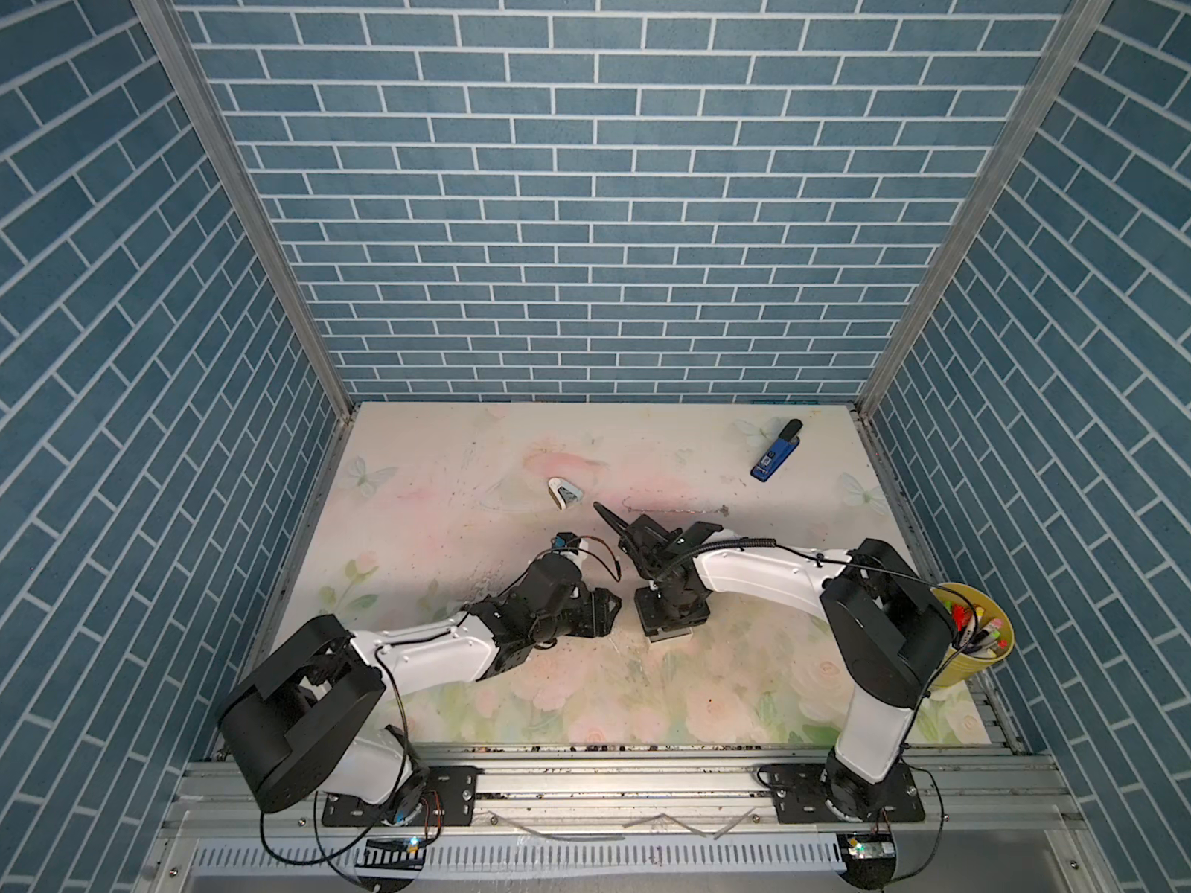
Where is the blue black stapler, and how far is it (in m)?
(770, 463), 1.103 m
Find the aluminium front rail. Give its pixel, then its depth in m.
(712, 789), 0.768 m
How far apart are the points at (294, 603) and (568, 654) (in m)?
0.48
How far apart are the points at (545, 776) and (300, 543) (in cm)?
64.4
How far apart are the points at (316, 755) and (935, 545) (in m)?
1.08
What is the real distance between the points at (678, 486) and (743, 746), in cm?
48.1
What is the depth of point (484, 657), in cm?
60.3
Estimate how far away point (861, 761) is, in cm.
63.1
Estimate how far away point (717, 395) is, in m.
1.26
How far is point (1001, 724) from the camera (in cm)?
86.2
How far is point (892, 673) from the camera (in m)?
0.48
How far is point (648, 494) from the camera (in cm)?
109.4
